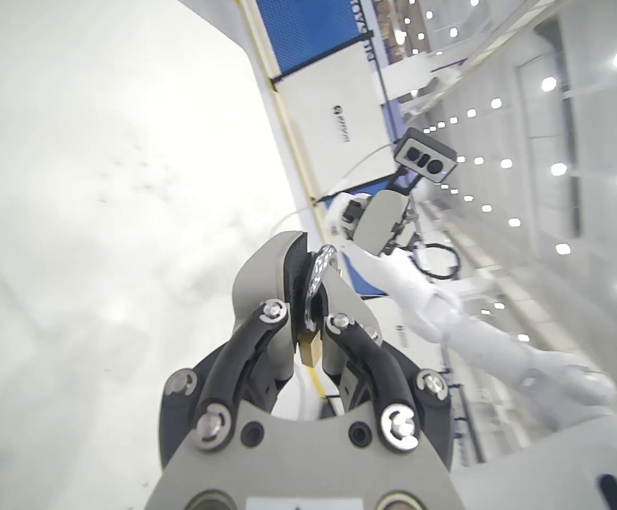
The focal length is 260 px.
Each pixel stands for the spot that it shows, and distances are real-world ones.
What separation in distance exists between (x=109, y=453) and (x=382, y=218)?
11.44 inches

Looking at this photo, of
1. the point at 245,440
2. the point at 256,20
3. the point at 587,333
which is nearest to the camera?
the point at 245,440

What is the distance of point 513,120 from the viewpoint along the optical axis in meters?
6.07

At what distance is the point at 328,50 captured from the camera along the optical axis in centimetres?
242.4

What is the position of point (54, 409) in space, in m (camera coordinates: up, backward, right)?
(-0.104, -0.159, -0.171)

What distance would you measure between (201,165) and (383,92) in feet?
8.97

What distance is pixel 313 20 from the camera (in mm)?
2334

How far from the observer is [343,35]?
92.02 inches

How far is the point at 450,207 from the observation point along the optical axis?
837.7cm

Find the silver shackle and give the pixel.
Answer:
(321, 263)

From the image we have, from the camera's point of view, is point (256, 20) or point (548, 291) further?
point (548, 291)

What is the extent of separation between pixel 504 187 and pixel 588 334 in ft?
13.65

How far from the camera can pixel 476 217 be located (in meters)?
7.98

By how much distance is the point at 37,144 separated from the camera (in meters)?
0.18

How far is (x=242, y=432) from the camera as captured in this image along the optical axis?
6.0 cm

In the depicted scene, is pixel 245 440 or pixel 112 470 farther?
pixel 112 470

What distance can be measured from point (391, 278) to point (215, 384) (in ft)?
1.33

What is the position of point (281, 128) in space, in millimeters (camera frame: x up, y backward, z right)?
(1331, -2696, -289)
